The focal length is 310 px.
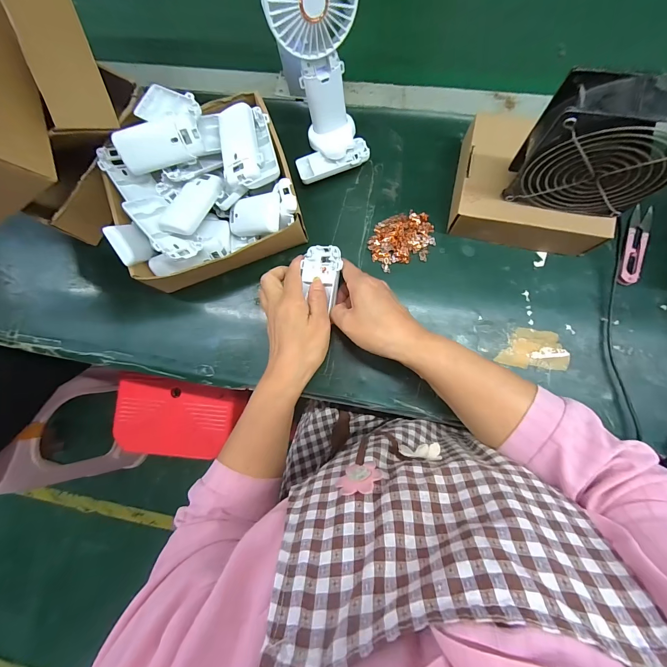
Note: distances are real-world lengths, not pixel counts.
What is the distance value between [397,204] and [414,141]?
0.090 meters

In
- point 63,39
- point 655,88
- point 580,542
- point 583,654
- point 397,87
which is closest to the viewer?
point 583,654

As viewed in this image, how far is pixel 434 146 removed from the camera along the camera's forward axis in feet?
1.350

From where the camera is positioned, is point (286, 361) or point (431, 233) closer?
point (286, 361)

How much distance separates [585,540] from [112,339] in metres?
0.534

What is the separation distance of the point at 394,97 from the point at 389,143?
2.65 inches

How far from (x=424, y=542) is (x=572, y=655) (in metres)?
0.086

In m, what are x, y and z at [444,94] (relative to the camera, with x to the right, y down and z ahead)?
(0.149, -0.322, 0.419)

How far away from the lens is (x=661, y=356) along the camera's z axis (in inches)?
14.11

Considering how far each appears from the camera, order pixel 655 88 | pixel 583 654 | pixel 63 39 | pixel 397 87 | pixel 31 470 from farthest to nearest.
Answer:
pixel 31 470 → pixel 397 87 → pixel 63 39 → pixel 655 88 → pixel 583 654

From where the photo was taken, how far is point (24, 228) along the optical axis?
453 mm

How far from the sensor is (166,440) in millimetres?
697

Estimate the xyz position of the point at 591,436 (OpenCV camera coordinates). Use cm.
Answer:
(22.2, 8.9, 26.7)

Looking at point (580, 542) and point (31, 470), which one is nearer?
point (580, 542)

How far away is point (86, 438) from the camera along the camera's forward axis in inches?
50.81

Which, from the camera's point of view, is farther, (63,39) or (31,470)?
(31,470)

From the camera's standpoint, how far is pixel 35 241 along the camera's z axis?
45.5 centimetres

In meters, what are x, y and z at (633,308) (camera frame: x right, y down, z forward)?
(0.351, -0.029, 0.363)

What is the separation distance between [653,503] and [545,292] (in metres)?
0.233

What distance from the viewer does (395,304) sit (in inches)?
12.21

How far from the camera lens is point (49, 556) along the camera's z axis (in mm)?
1202

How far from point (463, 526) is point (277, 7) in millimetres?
459

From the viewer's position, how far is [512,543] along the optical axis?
0.195 m
